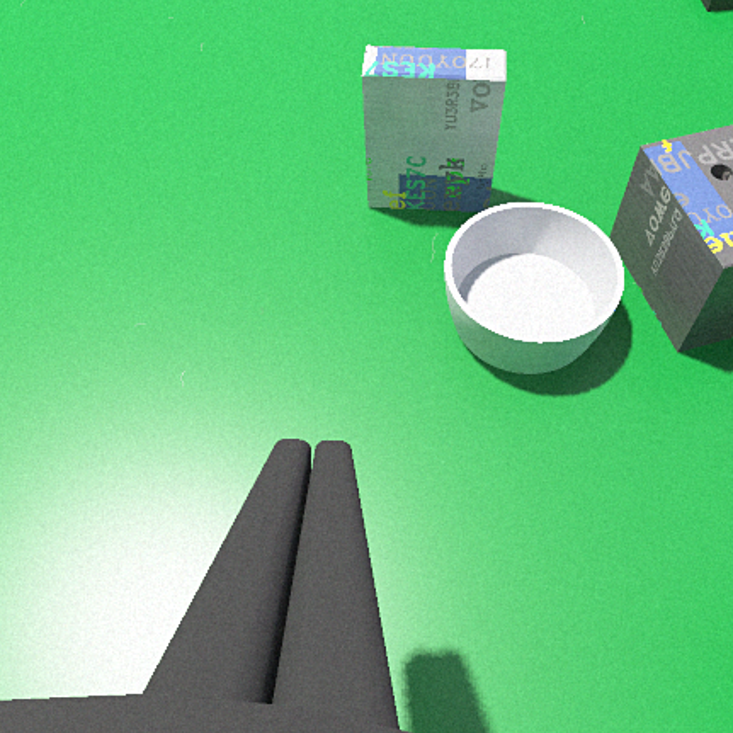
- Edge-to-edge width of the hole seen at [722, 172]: 0.7 centimeters
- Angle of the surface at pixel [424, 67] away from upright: 88°
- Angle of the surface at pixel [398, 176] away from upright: 0°
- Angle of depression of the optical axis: 59°
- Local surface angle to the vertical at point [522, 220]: 5°
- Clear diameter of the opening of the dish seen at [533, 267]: 5.1 centimeters
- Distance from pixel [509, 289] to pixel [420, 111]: 6.5 centimeters
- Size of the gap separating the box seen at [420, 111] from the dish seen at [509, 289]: 1.8 centimeters
